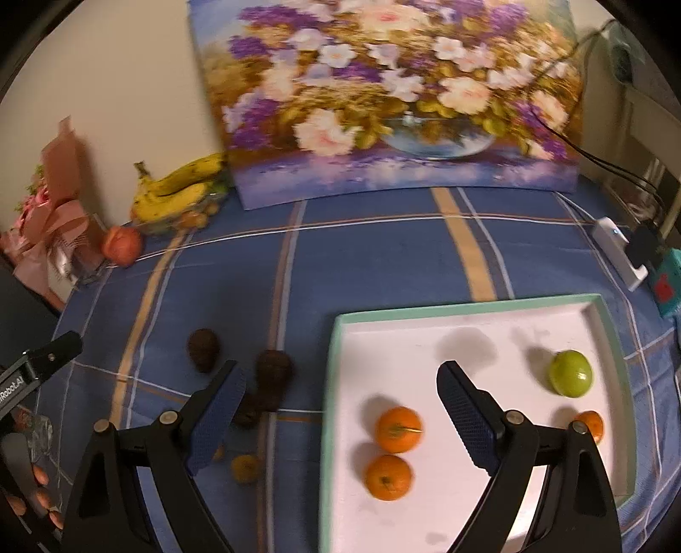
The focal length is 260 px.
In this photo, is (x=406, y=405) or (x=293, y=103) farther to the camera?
(x=293, y=103)

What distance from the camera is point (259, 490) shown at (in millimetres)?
167

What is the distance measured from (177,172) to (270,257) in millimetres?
252

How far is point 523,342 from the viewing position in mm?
199

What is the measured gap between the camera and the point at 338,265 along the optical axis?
0.285 metres

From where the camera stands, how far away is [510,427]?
0.061 metres

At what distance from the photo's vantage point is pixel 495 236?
27.1 centimetres

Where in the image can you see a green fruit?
(570, 373)

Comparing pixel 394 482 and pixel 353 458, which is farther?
pixel 353 458

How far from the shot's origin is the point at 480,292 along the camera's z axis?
234mm

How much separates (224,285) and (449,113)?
372 millimetres

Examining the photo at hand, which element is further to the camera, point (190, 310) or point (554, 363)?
point (190, 310)

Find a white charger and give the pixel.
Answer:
[616, 251]

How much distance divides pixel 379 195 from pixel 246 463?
35.8cm

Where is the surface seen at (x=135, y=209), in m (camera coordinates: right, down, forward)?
(-0.378, -0.154, 0.356)

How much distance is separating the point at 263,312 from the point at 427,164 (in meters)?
0.294

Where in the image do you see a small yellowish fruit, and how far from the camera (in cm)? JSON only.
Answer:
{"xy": [246, 468], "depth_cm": 16.6}

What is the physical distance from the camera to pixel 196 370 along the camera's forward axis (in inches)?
9.47

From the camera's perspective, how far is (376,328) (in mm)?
229

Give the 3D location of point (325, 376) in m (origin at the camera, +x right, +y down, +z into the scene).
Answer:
(-0.012, 0.074, 0.220)

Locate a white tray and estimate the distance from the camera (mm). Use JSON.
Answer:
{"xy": [468, 310], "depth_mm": 209}
